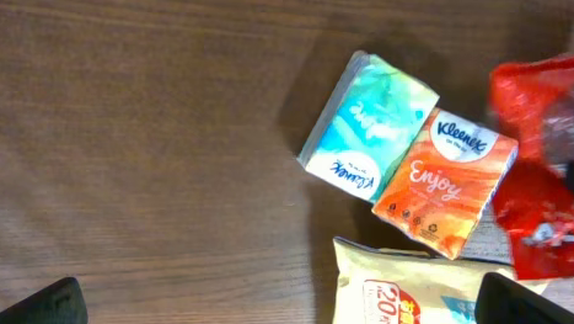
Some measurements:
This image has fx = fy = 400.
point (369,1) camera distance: 0.237 meters
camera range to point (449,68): 0.256 meters
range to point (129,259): 0.248 meters
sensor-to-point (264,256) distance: 0.264 meters
